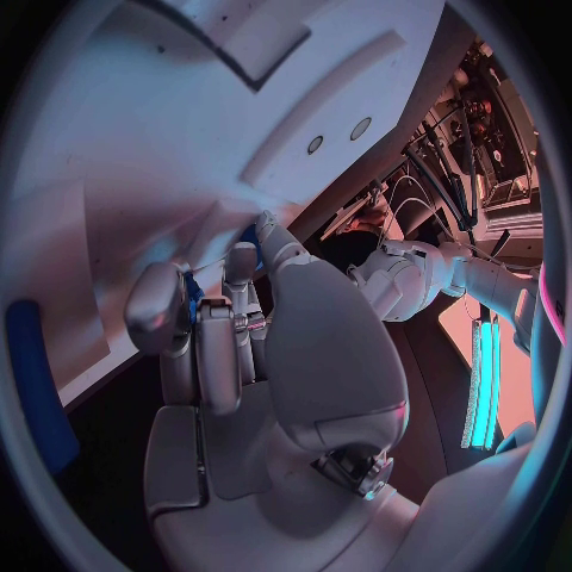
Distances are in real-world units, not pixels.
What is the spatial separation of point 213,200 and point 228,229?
0.074 feet

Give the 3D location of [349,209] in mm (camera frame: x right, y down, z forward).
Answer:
(614, -557, 1316)

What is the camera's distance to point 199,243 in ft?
0.311

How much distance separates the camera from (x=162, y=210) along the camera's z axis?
5.7 centimetres

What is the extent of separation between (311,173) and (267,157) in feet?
0.190

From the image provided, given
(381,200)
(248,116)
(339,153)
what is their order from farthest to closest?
(381,200)
(339,153)
(248,116)

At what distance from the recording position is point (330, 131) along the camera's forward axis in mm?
79

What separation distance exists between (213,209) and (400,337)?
2.589 m

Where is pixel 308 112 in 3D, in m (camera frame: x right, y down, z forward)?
(0.013, -0.068, 0.060)

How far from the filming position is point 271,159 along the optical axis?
0.074m

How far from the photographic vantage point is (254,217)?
117 mm

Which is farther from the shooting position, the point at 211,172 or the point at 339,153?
the point at 339,153

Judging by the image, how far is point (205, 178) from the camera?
0.209 ft

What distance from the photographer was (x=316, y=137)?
7.8cm

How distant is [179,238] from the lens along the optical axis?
8.1 centimetres

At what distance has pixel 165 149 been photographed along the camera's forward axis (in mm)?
39

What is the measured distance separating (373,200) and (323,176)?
1476 mm

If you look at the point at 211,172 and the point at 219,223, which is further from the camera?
the point at 219,223

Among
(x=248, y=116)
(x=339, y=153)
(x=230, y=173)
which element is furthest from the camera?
(x=339, y=153)

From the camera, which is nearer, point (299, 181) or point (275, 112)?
point (275, 112)

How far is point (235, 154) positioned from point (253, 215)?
0.159 ft

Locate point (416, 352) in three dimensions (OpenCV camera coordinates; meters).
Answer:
(1.681, 0.664, 1.522)

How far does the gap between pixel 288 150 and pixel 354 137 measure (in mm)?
71
